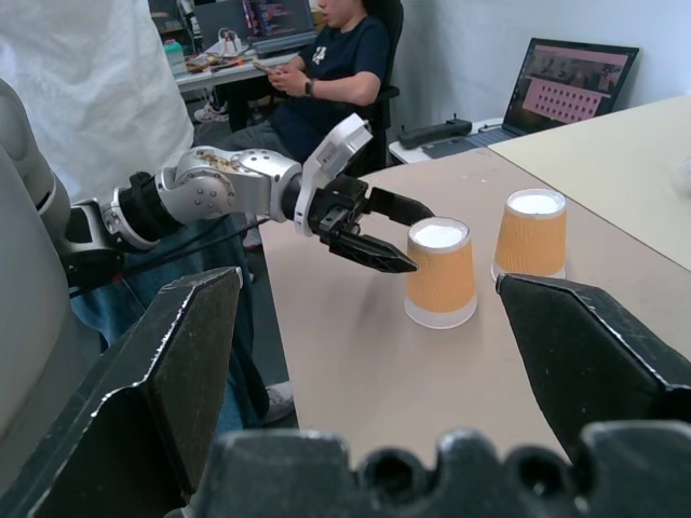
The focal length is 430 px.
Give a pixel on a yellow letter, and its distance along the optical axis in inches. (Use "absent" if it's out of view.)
absent
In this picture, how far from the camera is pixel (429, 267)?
14.5 inches
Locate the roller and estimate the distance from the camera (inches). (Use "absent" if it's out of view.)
absent
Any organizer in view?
No
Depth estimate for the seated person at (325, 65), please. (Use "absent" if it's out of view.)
56.0 inches
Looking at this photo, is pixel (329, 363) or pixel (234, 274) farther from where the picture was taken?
Pixel (329, 363)
